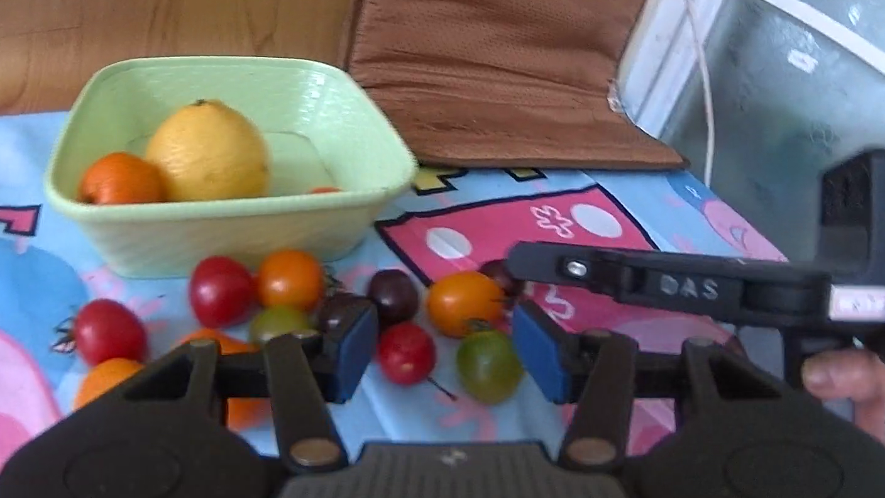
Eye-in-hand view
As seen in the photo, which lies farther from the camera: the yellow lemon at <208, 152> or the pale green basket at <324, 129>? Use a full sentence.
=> Comparing how far the yellow lemon at <208, 152> and the pale green basket at <324, 129> are from the camera, the farther is the pale green basket.
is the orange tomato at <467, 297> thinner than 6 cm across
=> yes
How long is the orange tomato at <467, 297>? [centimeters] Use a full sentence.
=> The actual length of the orange tomato at <467, 297> is close to 3.5 cm.
